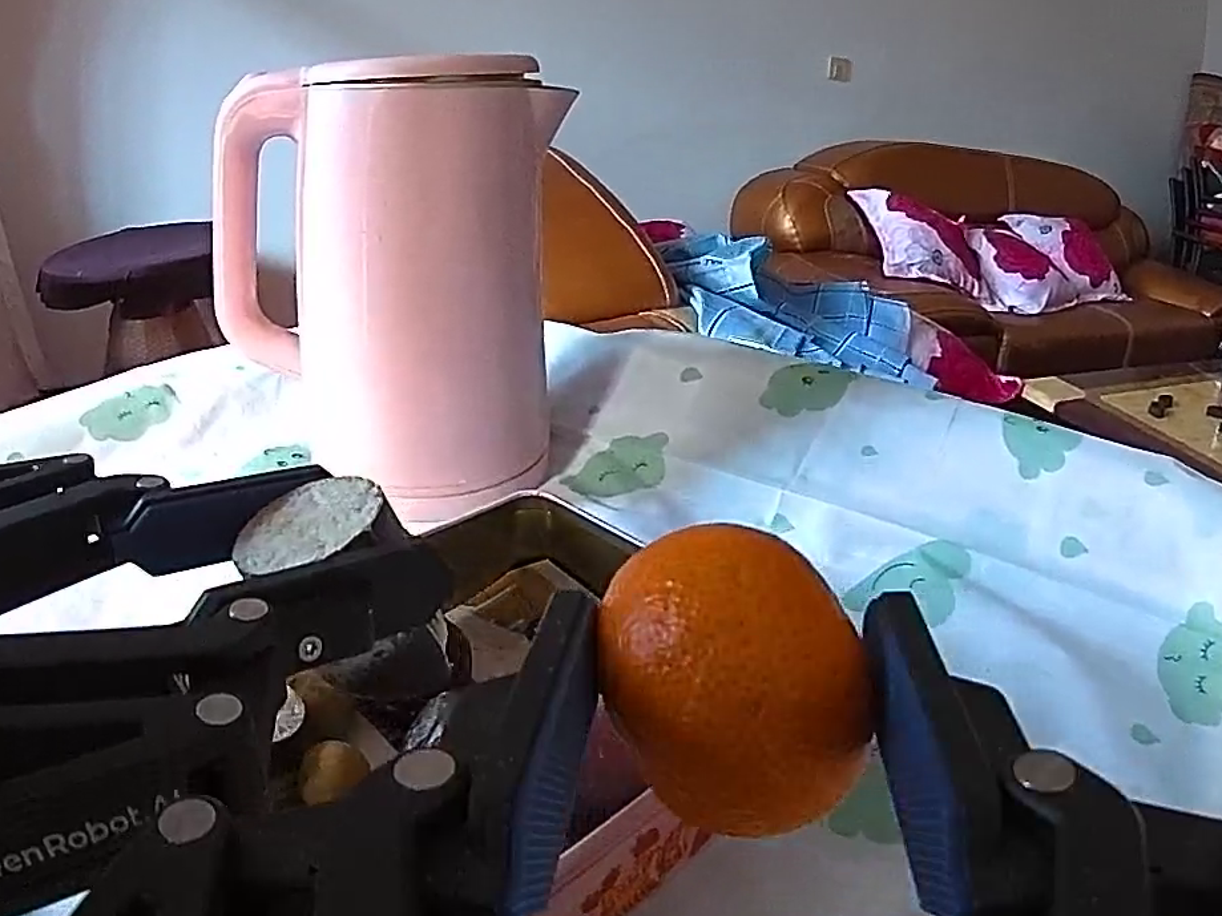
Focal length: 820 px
Suppose the pink jug at [418, 354] gets carried past the orange at [734, 684] to its far side. Would it go left or right across the image?
Right.

By the rule that equal-sized things look smaller with distance, which of two equal-sized objects at these positions would seem smallest, the pink jug at [418, 354] or the orange at [734, 684]?
The pink jug.

Dragging the pink jug at [418, 354] to the right in the image: away from the centre or toward the centre?
Toward the centre.

If a point cloud filter discards everything beyond a cutoff distance, which of the pink jug at [418, 354] or the orange at [734, 684] could survive while the other is cut?
The orange.

